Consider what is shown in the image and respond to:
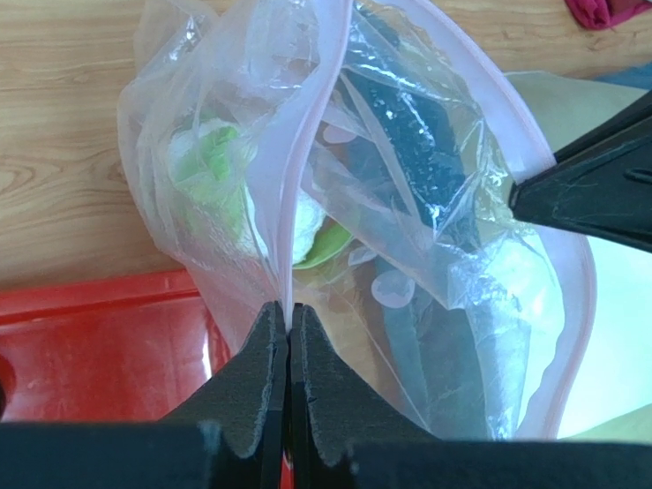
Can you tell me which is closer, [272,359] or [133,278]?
[272,359]

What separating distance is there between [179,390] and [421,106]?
0.971 feet

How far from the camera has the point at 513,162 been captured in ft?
0.662

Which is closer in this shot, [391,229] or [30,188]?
[391,229]

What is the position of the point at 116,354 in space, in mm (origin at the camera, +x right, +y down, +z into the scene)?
(-145, 76, 387)

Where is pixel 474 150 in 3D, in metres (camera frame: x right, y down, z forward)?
(0.050, -0.032, 0.199)

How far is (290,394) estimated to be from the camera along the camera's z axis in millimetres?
93

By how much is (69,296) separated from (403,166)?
8.26 inches

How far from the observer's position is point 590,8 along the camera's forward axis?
0.609m

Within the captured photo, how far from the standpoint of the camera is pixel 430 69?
188 millimetres

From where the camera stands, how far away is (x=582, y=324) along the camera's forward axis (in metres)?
0.221

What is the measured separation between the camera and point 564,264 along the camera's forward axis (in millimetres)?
217

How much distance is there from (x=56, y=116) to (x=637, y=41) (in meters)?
0.632

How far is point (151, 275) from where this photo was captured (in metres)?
0.331

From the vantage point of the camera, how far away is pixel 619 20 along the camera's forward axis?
2.103 ft

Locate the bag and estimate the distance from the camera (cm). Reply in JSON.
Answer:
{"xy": [410, 185], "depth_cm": 19.7}

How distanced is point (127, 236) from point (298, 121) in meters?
0.297

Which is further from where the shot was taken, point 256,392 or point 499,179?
point 499,179
